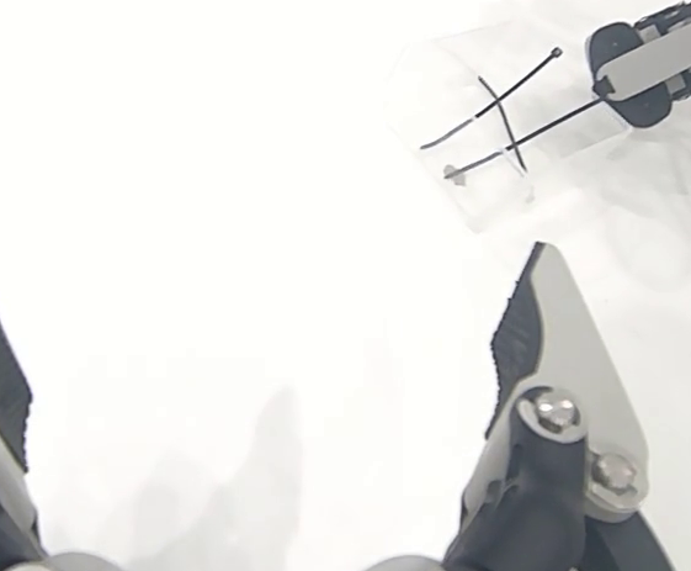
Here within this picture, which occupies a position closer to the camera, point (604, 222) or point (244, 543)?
point (244, 543)

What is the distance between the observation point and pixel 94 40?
0.275 meters

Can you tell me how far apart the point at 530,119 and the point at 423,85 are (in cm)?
6.8

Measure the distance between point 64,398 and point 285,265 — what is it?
0.102m

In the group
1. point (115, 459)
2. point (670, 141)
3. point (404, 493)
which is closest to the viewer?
point (115, 459)

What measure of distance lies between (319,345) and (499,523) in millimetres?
158

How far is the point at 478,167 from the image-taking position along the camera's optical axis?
325mm

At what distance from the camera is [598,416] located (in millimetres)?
101

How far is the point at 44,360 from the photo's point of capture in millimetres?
187

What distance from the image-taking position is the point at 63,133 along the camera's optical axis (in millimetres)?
237

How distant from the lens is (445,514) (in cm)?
21.7

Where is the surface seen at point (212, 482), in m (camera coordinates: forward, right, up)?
(0.191, -0.042, -0.063)

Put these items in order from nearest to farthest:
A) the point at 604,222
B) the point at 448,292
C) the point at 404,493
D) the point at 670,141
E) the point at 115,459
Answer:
the point at 115,459, the point at 404,493, the point at 448,292, the point at 604,222, the point at 670,141

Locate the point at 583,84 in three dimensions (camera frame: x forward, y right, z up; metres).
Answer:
(0.409, 0.157, 0.134)

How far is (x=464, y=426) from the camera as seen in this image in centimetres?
23.9

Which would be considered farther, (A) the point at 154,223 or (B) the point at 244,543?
(A) the point at 154,223

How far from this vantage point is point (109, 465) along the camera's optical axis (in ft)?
0.590

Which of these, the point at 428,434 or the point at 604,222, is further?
the point at 604,222

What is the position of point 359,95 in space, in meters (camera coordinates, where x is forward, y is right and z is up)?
(0.323, 0.009, 0.104)

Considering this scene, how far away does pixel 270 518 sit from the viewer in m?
0.193

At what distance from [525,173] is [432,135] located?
0.175 ft
